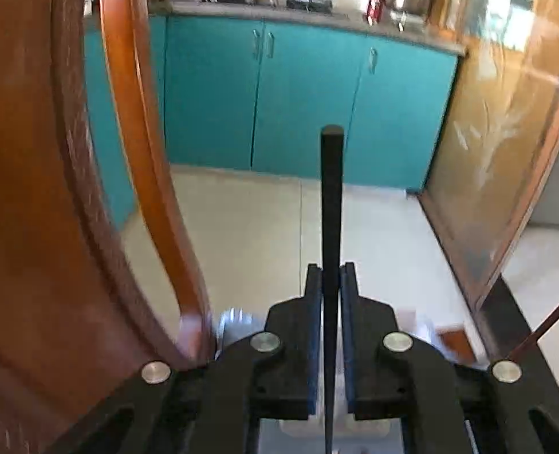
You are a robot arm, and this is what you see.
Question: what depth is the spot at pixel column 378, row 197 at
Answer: 167.5 cm.

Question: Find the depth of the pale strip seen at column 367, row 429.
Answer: 37.7 cm.

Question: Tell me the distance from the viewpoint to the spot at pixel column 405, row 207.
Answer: 162.3 cm.

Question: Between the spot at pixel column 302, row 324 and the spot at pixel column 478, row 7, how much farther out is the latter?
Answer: 101.7 cm.

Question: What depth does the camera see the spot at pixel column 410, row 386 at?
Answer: 6.5 cm.

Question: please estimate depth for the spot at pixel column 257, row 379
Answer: 7.5 cm.

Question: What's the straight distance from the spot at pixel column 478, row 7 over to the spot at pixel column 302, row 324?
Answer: 162.1 cm.

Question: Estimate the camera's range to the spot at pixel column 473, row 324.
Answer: 105.4 cm.

